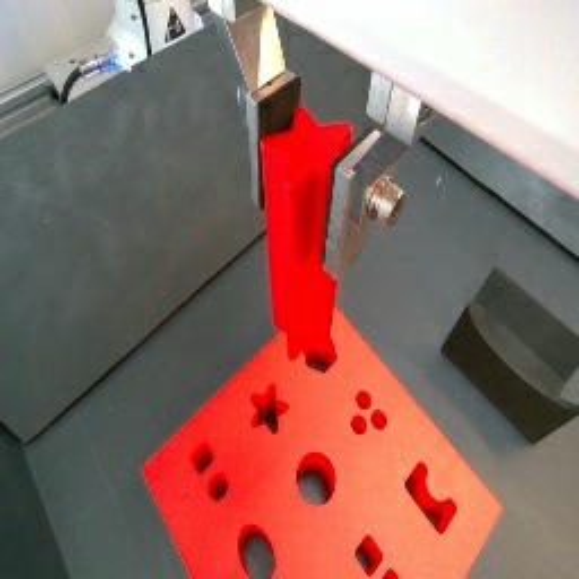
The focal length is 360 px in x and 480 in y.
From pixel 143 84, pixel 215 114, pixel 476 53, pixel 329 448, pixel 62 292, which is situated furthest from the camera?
pixel 215 114

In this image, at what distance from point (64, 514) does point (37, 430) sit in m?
0.077

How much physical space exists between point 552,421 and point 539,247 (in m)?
0.232

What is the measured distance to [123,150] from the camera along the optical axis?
1.308 feet

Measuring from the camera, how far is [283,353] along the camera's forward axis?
37.2 centimetres

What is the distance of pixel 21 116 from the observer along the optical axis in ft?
2.140

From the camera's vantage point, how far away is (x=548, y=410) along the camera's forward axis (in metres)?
0.347

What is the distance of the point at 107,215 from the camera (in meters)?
0.396

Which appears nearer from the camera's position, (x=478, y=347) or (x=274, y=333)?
(x=478, y=347)

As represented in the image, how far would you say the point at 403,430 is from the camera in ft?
1.106

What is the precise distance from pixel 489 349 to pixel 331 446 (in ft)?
0.617

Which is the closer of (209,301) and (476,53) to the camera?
(476,53)

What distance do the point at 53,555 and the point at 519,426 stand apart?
48.1 cm

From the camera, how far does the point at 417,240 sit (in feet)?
1.661

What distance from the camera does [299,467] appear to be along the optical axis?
33.1 cm

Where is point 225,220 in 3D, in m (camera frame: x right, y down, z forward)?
(-0.076, -0.071, 0.468)

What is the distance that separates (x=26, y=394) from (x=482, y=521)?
45.3 cm

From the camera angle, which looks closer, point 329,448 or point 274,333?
point 329,448

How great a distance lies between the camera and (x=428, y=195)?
0.546 m

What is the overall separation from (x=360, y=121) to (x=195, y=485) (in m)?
0.479

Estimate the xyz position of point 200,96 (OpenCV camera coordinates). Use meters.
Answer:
(-0.103, -0.183, 0.438)

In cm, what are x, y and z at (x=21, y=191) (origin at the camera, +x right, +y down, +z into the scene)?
(-26.4, -7.6, 35.4)

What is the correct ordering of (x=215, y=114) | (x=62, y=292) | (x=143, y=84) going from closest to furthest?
(x=62, y=292) → (x=143, y=84) → (x=215, y=114)
